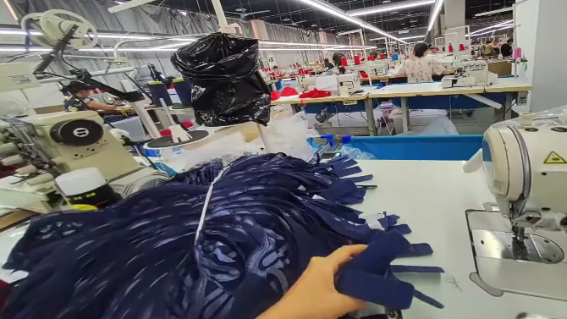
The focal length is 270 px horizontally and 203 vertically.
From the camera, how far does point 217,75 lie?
56.7cm

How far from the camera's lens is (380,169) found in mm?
703

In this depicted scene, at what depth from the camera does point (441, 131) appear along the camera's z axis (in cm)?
171.8

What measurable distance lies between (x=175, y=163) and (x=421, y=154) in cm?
90.2

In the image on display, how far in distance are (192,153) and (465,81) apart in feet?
6.263

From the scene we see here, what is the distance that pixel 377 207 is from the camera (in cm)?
54.2

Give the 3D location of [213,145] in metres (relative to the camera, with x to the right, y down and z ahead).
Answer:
(-0.266, -0.082, 1.141)

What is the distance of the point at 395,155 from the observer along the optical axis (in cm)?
97.1

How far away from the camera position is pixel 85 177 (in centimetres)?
61.8

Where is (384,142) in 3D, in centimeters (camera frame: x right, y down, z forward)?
(37.4, -8.0, 94.8)

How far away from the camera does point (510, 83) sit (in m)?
1.668

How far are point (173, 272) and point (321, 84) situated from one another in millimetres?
2217

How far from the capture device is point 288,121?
97.3 centimetres

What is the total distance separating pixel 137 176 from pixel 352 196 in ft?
1.689

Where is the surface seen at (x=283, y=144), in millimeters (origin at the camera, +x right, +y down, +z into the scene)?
(4, -71, 969)

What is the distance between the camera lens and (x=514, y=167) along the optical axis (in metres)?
0.254
